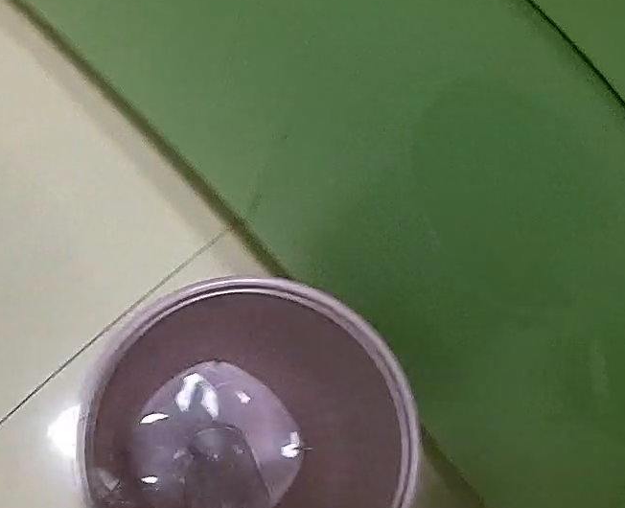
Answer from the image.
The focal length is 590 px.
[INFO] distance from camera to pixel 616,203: 211 mm.
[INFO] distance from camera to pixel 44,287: 510 mm.
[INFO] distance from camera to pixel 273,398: 473 mm.
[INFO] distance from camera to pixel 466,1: 206 mm.
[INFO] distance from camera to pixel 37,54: 587 mm.
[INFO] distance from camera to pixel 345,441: 437 mm.
